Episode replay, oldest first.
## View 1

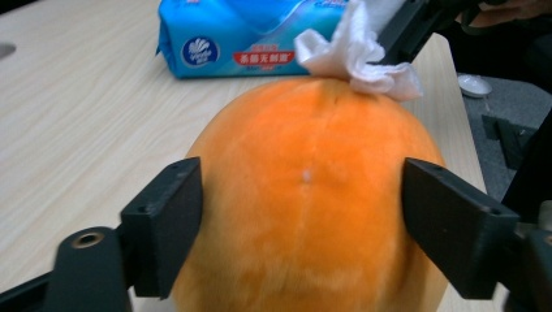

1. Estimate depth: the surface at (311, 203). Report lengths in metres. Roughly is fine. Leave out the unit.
0.08
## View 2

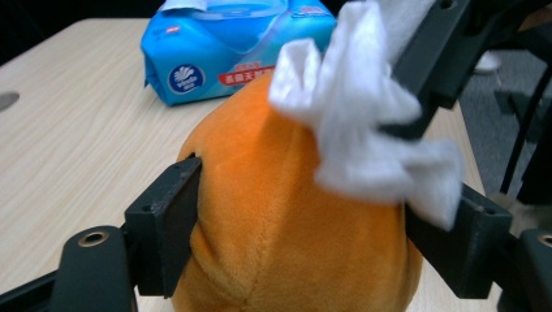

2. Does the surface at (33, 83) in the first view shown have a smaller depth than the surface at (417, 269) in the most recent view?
no
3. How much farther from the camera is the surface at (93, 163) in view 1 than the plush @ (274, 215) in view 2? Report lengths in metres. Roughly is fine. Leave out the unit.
0.13
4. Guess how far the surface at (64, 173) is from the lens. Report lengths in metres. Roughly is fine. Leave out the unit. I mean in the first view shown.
0.21
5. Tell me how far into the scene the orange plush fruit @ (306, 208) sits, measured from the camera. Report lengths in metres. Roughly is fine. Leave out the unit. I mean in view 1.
0.08
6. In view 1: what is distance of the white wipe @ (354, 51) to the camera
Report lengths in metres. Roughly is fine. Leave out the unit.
0.11
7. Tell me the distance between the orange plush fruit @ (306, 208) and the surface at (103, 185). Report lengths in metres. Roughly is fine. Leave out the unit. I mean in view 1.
0.18
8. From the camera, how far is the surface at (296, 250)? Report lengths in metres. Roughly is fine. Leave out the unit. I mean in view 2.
0.09
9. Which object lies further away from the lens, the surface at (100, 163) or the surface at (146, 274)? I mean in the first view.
surface at (100, 163)
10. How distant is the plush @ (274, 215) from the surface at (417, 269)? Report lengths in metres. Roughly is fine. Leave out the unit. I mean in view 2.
0.05
